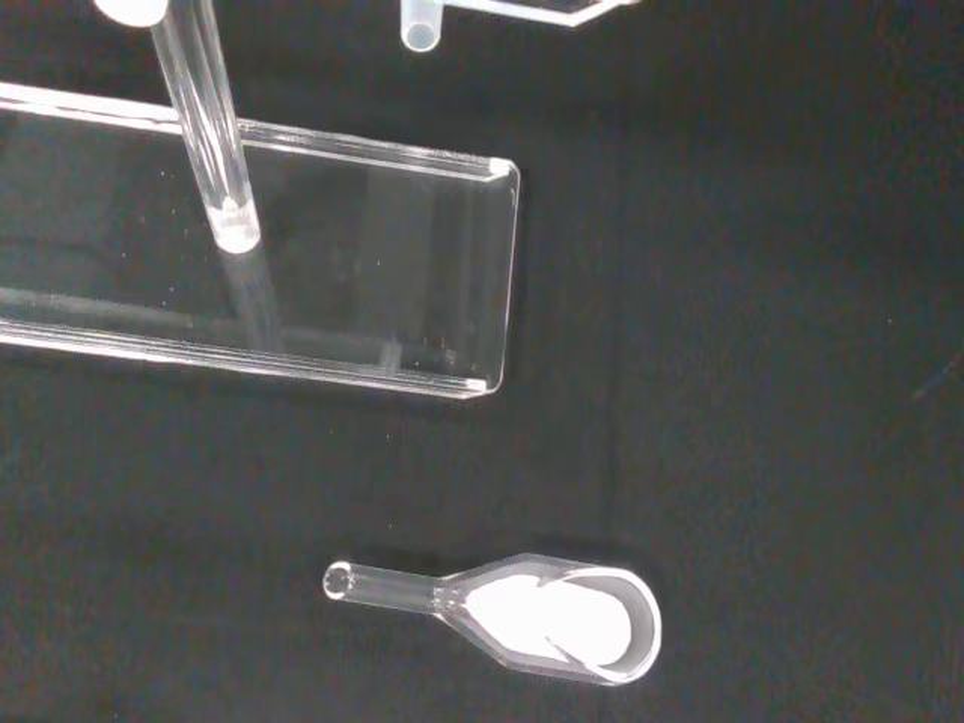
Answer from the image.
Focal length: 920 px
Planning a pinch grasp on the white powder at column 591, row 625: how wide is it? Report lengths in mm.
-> 23 mm
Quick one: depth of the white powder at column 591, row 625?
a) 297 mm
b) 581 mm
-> a
